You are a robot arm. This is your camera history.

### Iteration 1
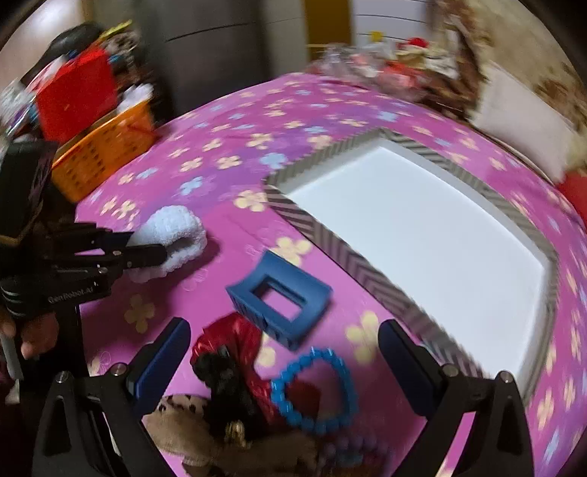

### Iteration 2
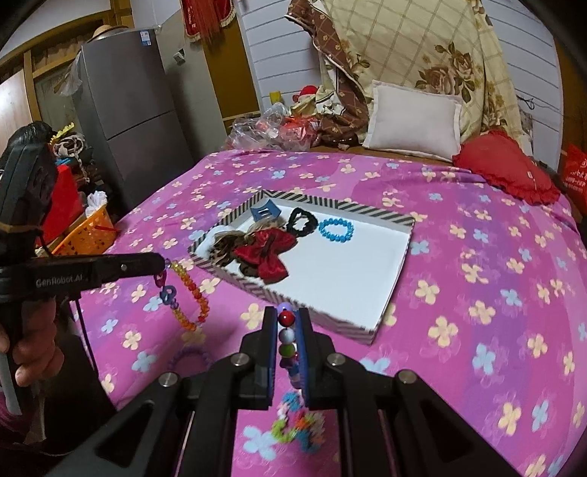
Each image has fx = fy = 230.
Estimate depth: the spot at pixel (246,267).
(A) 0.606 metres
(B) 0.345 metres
(B)
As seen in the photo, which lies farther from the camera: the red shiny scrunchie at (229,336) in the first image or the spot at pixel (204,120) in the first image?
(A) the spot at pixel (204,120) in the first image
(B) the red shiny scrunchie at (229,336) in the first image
(A)
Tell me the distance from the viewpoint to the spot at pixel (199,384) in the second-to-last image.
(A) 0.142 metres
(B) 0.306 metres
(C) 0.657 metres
(A)
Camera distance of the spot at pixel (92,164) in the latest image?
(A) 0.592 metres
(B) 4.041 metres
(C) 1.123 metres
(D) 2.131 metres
(C)
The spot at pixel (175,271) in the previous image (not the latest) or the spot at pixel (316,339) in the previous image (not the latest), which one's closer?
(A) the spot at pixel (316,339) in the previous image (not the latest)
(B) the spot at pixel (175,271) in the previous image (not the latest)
(A)
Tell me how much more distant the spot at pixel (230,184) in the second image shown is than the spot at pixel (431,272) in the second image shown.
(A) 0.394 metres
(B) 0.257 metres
(A)
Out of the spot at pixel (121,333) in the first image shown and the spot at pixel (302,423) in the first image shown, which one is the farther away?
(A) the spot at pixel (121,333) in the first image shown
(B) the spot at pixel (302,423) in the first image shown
(A)
